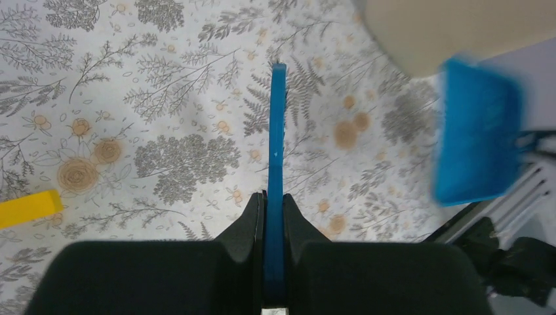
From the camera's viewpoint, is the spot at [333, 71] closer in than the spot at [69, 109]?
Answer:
no
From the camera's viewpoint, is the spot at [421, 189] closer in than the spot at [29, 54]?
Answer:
no
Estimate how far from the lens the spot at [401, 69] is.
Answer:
about 50.4 cm
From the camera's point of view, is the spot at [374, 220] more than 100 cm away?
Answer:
no
